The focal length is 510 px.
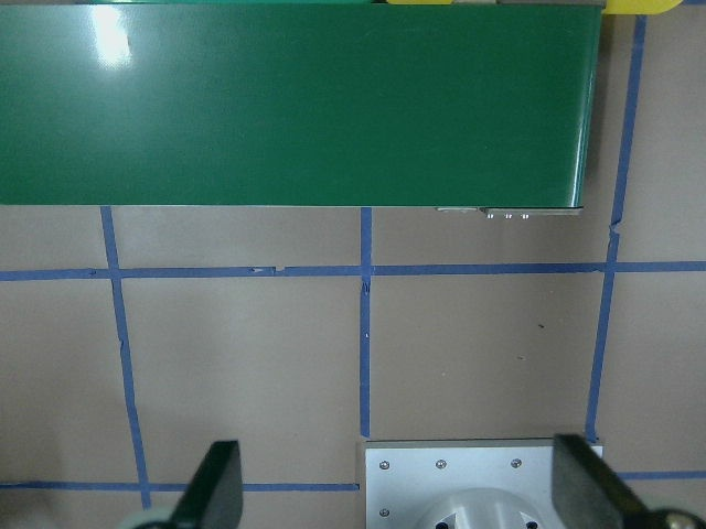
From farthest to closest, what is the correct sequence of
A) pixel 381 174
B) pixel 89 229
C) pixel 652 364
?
pixel 652 364 → pixel 89 229 → pixel 381 174

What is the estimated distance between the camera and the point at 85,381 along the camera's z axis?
0.534 meters

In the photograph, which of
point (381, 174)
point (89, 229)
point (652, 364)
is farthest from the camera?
point (652, 364)

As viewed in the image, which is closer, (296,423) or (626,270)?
(626,270)

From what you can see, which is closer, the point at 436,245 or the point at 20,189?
the point at 20,189

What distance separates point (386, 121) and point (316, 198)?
0.264 ft

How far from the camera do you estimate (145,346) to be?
522 millimetres

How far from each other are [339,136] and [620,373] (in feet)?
1.246

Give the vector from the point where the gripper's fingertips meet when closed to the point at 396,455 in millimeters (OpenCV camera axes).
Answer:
(32, 145, 383)

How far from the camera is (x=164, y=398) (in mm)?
539

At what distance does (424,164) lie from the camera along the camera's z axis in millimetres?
399

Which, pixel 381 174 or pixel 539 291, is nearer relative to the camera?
pixel 381 174

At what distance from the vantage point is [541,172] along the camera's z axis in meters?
0.400

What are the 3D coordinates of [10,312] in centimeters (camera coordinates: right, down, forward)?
(-34.6, 4.8, 51.3)

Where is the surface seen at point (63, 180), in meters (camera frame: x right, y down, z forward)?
(-0.229, -0.066, 0.402)

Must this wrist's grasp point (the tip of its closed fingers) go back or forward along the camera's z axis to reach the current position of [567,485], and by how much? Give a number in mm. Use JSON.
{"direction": "back", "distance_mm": 26}

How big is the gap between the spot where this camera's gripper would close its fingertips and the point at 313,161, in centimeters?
27.9

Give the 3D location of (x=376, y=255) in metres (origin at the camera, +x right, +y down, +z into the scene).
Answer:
(0.021, -0.009, 0.495)

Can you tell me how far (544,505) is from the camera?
556 millimetres

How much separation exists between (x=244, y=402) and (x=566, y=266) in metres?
0.355

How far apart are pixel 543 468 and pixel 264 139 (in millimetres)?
441

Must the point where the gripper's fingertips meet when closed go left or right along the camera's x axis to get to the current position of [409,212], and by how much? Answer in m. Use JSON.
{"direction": "right", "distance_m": 0.040}

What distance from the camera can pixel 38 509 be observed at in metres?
0.578

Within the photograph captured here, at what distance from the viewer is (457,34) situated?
1.236ft

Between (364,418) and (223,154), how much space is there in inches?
12.15

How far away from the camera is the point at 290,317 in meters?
0.513

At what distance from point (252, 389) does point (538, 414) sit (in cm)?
30.3
